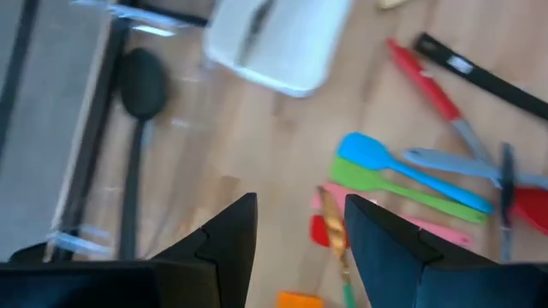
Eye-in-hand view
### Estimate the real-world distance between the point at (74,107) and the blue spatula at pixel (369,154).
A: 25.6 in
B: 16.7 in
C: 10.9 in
B

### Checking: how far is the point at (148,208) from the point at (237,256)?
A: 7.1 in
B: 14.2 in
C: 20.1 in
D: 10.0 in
B

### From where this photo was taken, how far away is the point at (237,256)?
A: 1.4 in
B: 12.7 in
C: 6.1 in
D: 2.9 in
D

